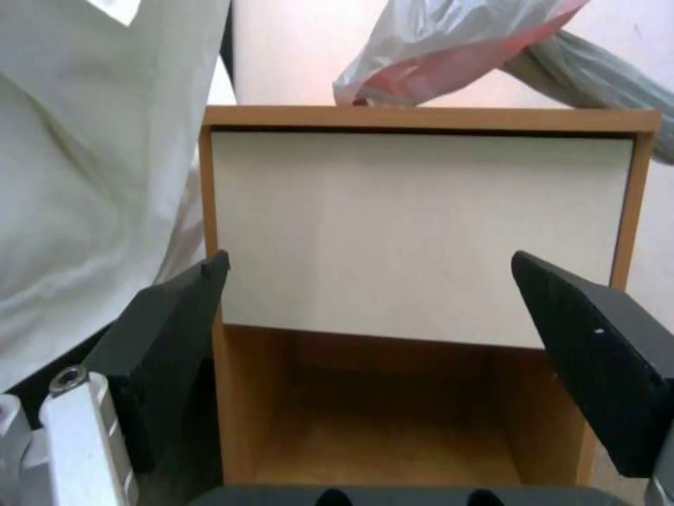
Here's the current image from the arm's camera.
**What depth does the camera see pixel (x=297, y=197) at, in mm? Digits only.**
308

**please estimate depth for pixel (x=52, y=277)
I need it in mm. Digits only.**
183

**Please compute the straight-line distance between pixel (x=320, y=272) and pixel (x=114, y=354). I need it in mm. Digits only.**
248

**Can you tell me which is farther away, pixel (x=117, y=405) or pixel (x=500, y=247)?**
pixel (x=500, y=247)

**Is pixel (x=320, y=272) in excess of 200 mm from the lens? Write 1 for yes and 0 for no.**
1

